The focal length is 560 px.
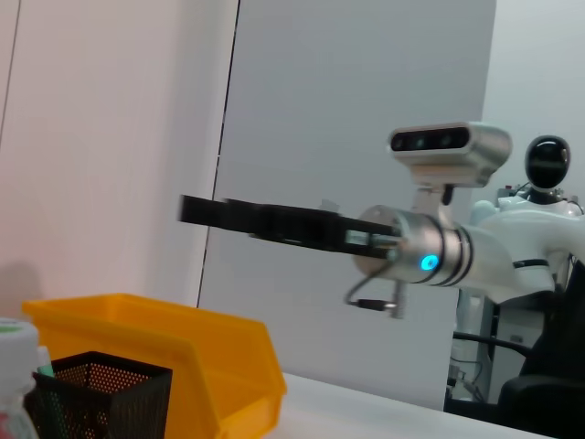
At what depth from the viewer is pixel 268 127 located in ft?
2.864

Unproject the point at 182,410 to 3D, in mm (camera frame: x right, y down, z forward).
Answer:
(-81, 148, 439)

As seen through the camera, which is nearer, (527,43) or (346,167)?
(346,167)

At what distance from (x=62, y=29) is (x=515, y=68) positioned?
2.249 meters

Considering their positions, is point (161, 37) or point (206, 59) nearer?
point (161, 37)

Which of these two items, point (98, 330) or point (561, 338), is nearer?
point (98, 330)

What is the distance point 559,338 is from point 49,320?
1653 millimetres

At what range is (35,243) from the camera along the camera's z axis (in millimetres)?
597

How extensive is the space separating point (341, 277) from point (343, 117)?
241mm

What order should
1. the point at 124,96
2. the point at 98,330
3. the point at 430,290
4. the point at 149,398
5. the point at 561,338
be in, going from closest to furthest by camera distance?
the point at 149,398, the point at 98,330, the point at 124,96, the point at 430,290, the point at 561,338

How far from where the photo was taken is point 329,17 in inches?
33.49

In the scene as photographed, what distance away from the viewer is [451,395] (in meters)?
2.250

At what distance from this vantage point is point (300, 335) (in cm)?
84.5

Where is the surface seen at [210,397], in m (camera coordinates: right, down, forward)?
(-0.058, 0.134, 0.428)

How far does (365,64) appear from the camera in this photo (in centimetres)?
83.2

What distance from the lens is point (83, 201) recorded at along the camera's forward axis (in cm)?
65.2

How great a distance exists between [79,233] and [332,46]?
0.462m

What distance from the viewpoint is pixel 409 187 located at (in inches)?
31.83

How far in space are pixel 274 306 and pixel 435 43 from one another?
45.5cm

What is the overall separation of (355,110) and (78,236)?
43.1 centimetres

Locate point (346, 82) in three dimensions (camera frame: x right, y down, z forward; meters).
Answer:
(0.091, -0.209, 0.839)

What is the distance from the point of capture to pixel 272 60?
0.874m

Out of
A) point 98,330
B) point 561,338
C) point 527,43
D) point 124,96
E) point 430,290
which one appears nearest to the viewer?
point 98,330
